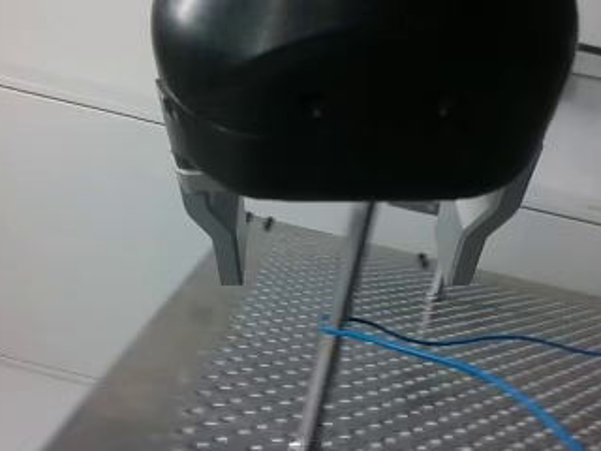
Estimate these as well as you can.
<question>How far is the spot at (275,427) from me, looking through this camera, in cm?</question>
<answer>Depth: 34.4cm.</answer>
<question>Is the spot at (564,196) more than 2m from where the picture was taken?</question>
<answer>No.</answer>
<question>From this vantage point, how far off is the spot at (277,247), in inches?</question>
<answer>The depth is 26.8in.</answer>
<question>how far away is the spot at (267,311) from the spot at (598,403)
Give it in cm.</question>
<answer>Roughly 28.6cm.</answer>
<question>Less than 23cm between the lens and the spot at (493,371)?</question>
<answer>No.</answer>
